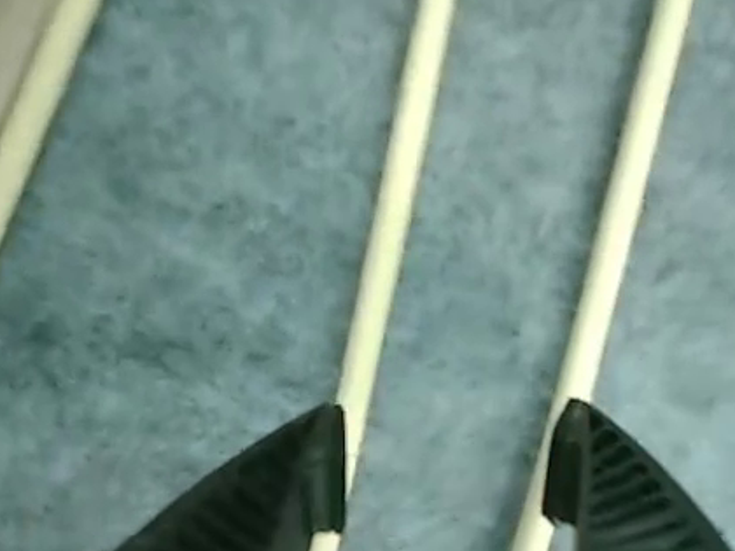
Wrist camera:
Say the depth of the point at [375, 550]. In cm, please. 14.1 cm
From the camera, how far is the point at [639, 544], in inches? 3.6 in
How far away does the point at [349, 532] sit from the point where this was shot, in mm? 141 mm
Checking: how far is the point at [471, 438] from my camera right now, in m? 0.141 m
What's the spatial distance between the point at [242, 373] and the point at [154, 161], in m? 0.040 m
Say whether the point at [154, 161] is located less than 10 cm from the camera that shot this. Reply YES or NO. NO
